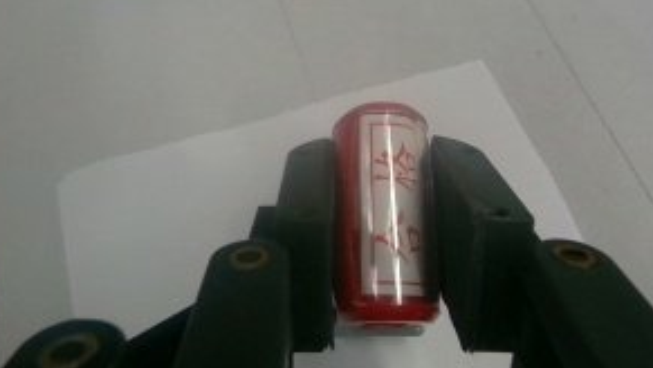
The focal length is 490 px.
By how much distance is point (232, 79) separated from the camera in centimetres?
16.5

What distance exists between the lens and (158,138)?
6.18 inches

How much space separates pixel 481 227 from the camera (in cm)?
7.4

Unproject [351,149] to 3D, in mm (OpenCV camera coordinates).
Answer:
(5, -7, 100)

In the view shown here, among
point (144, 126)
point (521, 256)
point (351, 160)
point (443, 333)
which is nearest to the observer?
point (521, 256)

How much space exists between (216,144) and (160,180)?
0.020 meters

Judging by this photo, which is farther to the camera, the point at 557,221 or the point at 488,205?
the point at 557,221

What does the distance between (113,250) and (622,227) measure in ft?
0.506

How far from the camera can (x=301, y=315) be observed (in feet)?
0.261

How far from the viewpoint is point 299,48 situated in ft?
0.559

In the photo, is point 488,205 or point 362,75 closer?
point 488,205

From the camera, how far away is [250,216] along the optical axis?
14.8cm

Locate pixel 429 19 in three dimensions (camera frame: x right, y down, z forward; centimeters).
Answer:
(3.8, -6.1, 17.6)

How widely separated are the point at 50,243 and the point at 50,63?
6.3cm

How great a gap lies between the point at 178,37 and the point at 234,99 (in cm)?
3.3

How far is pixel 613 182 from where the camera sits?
0.155 m

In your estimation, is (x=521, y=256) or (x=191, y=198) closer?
(x=521, y=256)

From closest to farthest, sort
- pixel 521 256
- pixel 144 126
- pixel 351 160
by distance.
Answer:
pixel 521 256 < pixel 351 160 < pixel 144 126

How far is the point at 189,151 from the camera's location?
15.5 cm

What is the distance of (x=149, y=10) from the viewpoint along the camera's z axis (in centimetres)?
17.4

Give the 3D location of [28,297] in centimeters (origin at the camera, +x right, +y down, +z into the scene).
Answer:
(-8.3, 3.1, 13.9)

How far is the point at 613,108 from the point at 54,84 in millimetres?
191

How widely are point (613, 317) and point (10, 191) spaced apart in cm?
16.0
